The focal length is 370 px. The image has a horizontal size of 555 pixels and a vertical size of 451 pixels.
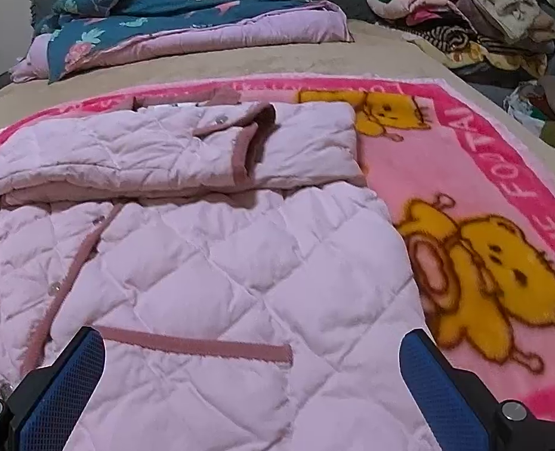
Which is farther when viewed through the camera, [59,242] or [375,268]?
[59,242]

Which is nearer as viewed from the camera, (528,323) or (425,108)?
(528,323)

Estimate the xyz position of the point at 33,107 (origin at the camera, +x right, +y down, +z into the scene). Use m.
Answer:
(-0.774, -0.384, 0.941)

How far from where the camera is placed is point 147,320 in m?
0.231

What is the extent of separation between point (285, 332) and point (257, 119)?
26.1cm

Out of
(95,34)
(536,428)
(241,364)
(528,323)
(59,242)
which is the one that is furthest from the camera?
(95,34)

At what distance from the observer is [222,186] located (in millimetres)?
345

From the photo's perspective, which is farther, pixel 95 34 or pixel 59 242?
pixel 95 34

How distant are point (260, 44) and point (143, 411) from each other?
128.2cm

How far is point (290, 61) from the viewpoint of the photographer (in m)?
0.990

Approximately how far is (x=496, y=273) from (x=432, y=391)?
23.6 cm

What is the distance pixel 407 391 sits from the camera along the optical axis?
0.574 ft

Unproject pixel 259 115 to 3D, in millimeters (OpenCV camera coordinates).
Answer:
(-19, -125, 402)

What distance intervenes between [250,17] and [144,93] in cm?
73.0

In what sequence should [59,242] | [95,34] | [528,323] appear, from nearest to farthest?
1. [528,323]
2. [59,242]
3. [95,34]

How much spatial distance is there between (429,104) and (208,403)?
0.594 meters

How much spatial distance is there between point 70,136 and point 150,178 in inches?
6.40

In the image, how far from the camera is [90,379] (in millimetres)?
90

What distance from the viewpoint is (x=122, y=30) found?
1201 millimetres

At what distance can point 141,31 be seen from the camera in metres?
1.202

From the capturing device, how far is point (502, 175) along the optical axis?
0.427 m

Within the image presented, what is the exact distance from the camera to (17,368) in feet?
0.611

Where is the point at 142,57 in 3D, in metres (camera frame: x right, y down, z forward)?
(-0.496, -0.635, 1.206)
